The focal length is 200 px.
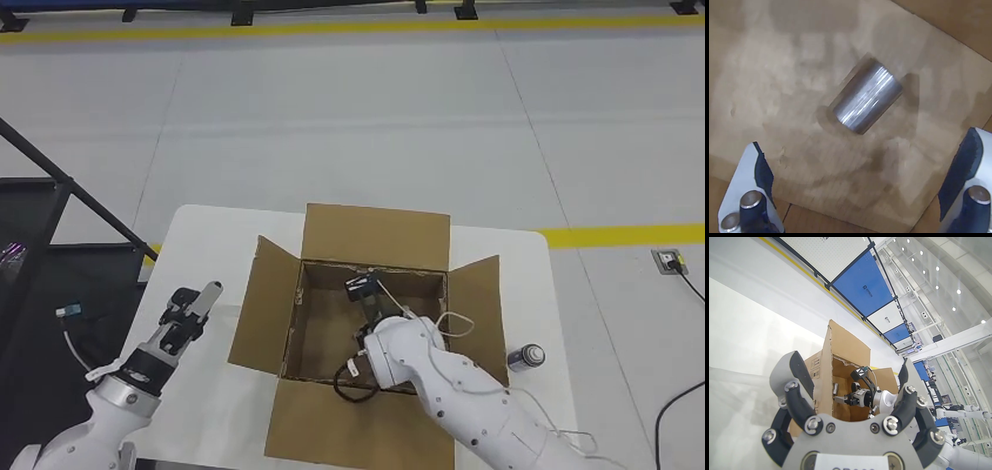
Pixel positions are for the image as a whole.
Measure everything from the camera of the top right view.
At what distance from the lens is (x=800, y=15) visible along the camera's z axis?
182 millimetres

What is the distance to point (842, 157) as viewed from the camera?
8.64 inches

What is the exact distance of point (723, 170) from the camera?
22.8cm

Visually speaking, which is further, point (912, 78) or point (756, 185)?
point (912, 78)

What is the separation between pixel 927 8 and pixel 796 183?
0.691 ft

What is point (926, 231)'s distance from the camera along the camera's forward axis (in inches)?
8.68

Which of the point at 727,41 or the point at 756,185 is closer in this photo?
the point at 756,185

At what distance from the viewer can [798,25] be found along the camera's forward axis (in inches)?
7.26

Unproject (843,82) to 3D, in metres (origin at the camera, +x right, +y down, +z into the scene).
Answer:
(-0.008, -0.029, 0.197)

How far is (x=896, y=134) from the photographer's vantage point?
0.211 metres

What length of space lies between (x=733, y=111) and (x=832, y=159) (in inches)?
4.24

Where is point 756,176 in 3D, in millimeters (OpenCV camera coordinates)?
(-46, 30, 104)

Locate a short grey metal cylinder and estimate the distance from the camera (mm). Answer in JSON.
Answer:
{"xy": [867, 98], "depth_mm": 171}

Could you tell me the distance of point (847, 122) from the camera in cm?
17.5

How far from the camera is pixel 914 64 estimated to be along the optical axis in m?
0.190

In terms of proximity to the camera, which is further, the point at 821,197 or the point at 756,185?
the point at 821,197

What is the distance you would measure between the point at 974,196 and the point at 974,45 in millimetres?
150

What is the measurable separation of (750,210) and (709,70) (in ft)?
0.543
